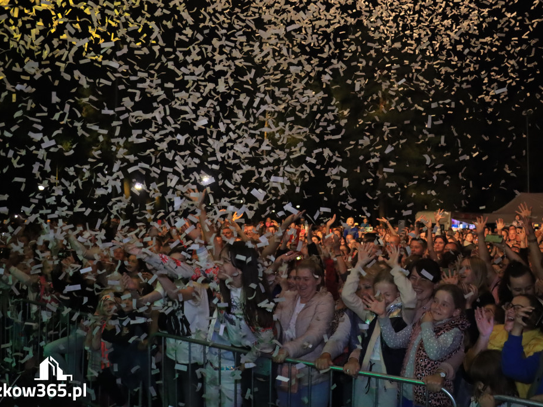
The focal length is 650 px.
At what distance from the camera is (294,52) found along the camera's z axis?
13619 millimetres

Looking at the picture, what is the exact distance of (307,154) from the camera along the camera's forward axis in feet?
78.1

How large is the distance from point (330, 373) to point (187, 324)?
1.53 metres

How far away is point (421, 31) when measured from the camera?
33.7 feet

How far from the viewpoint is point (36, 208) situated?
18486 millimetres

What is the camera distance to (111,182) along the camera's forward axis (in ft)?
48.5

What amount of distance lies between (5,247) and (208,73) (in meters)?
4.64

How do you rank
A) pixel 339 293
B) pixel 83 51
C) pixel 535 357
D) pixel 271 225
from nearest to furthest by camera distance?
pixel 535 357, pixel 339 293, pixel 271 225, pixel 83 51

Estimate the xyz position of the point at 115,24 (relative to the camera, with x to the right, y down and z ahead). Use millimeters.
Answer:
(-2591, -2983, 10686)

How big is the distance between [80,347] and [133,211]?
11733 mm

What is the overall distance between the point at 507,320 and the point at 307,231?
5.87 metres

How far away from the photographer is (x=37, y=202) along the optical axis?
1877cm

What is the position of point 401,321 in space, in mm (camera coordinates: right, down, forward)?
(1004, 918, 5017)

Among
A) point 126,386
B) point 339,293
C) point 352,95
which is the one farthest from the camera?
point 352,95

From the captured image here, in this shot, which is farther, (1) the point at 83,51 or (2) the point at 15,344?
(1) the point at 83,51

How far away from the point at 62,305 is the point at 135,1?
5235 millimetres

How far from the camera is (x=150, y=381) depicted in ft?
19.3

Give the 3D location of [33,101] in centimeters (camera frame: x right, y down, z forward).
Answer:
(-644, -277, 1734)

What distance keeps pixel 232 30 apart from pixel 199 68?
1761 millimetres

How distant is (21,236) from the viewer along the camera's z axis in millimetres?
10575

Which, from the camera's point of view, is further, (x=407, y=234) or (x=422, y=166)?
(x=422, y=166)

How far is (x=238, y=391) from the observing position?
16.9 ft

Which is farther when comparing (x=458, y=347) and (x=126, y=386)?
(x=126, y=386)
